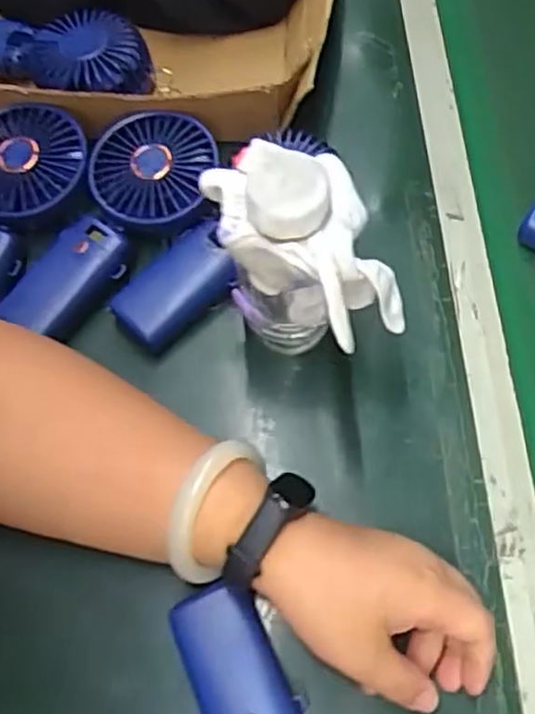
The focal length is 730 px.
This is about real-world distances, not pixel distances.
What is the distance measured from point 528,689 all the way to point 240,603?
0.166 m

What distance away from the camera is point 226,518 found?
391 millimetres

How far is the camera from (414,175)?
0.519m

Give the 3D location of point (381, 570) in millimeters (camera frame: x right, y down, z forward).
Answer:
(57, 104, 370)

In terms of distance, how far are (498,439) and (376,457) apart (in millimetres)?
79

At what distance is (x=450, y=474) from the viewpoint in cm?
44.6

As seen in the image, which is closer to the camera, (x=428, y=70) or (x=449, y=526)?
(x=449, y=526)

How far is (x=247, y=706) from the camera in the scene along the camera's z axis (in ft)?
1.248

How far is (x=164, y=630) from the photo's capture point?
1.403 feet

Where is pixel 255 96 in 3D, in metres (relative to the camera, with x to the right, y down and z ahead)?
(-0.008, -0.181, 0.488)

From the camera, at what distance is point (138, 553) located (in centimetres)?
41.0

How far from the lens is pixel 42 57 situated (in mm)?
516

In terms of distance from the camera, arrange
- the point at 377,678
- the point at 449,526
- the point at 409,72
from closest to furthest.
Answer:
the point at 377,678 → the point at 449,526 → the point at 409,72

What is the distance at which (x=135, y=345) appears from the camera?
1.578 feet

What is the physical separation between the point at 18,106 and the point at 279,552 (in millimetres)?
343

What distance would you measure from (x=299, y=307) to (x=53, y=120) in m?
0.232

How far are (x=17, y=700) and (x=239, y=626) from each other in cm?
12.9

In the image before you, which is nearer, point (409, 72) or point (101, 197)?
point (101, 197)

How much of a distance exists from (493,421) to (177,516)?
0.681 ft

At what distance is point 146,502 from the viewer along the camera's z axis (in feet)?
1.286

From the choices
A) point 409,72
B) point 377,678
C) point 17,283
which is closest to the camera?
point 377,678

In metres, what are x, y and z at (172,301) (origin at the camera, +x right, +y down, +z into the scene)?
(-0.059, -0.036, 0.459)
